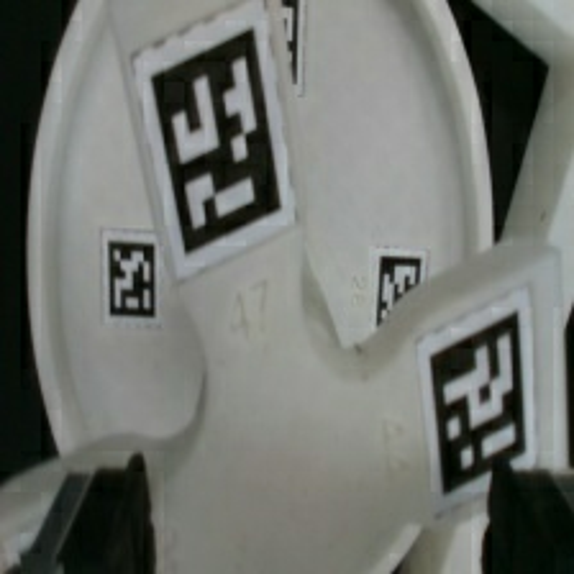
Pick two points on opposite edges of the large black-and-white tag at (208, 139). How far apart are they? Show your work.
True span: about 2.4 cm
Opposite edges: (153, 149), (279, 128)
Span in the image = sqrt((279 - 153)^2 + (149 - 128)^2) = 128 px
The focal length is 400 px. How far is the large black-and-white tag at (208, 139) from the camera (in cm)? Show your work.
Distance = focal length * true span / span in the image = 400 * 2.4 / 128 = 7.5 cm
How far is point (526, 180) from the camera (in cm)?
19.2
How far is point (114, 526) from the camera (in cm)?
6.7
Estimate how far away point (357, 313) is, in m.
0.199
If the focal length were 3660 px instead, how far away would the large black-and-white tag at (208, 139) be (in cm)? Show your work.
Distance = focal length * true span / span in the image = 3660 * 2.4 / 128 = 68.6 cm
